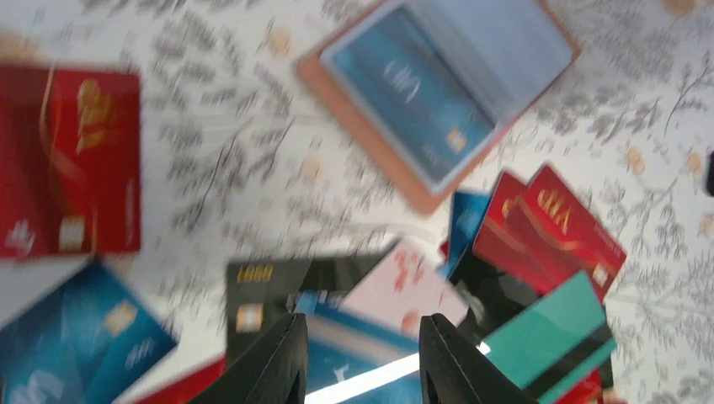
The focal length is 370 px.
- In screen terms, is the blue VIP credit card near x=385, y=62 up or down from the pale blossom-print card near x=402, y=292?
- Up
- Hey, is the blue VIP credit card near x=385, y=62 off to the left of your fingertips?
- No
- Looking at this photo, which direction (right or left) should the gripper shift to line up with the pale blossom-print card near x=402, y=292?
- Right
